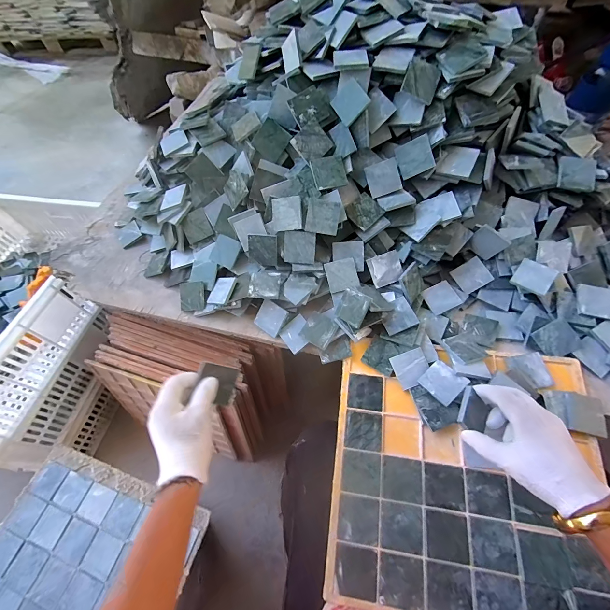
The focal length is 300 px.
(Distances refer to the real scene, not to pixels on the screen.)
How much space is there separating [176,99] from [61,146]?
966mm

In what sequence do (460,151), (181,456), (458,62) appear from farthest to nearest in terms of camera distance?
(460,151) > (458,62) > (181,456)

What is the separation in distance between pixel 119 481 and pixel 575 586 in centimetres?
64.8

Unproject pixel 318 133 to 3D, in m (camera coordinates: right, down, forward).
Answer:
(0.020, -0.256, 0.452)

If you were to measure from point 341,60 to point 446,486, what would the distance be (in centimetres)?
60.1

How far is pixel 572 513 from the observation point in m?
0.277

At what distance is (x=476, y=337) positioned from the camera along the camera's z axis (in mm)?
463

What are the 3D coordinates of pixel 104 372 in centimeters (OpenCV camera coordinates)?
(-46.7, 15.8, 69.1)

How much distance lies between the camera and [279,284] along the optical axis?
1.629 ft

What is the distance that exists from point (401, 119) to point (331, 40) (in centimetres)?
15.3

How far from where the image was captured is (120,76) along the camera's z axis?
1283mm

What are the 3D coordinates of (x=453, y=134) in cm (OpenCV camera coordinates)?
(21.7, -24.8, 44.4)

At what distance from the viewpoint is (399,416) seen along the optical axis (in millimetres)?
424

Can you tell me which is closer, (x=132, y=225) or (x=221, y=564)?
(x=132, y=225)

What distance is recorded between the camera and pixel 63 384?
2.448ft

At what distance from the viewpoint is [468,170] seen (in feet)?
1.464

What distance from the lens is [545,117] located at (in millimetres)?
459

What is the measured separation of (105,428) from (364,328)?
885 mm

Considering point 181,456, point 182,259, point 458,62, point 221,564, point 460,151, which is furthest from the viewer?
point 221,564

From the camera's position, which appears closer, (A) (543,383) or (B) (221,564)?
(A) (543,383)

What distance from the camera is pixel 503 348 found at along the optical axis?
1.535 ft

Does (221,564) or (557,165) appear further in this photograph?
(221,564)

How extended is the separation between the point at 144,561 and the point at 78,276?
52.8 cm
